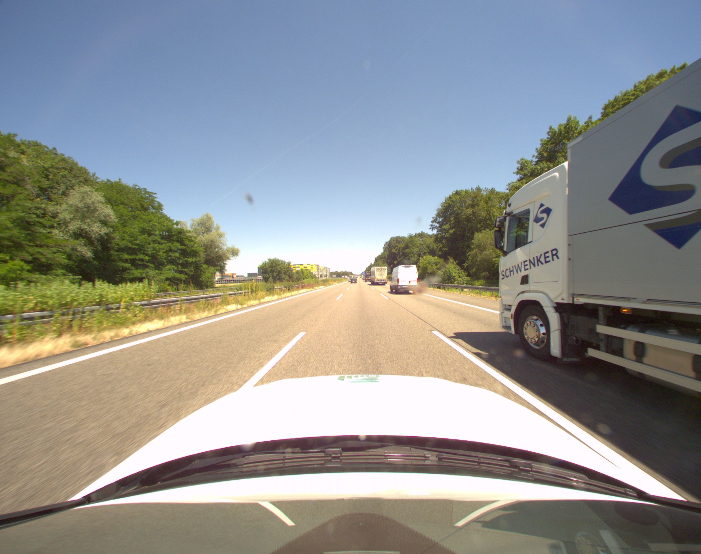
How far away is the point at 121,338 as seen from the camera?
7.27m

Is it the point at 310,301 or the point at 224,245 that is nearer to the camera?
the point at 310,301

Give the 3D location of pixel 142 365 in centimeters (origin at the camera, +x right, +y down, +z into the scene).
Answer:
(-391, 162, 480)

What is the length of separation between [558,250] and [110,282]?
51.1 meters

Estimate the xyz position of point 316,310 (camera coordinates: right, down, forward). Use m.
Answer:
(-1.99, 1.72, 13.25)

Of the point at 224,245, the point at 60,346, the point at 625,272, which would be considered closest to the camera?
the point at 625,272

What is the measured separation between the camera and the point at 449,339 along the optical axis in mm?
6498

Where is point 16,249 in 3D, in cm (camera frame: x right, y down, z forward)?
(-3203, -244, 2482)

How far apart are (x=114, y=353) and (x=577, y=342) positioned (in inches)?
338

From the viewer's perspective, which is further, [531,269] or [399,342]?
[399,342]

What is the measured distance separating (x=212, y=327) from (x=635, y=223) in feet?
32.8

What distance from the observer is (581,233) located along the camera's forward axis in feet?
12.3

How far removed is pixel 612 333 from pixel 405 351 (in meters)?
3.26

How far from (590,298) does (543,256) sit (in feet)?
3.78

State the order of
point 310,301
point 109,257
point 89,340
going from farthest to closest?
point 109,257
point 310,301
point 89,340

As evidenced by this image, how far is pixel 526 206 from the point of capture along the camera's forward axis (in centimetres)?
465

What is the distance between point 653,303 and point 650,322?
37 centimetres

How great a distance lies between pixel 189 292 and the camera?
45.1ft

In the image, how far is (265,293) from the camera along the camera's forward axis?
2176 centimetres

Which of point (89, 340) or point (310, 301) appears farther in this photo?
point (310, 301)

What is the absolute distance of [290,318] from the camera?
10406mm

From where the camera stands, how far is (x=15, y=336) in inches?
229

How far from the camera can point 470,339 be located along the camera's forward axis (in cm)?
642
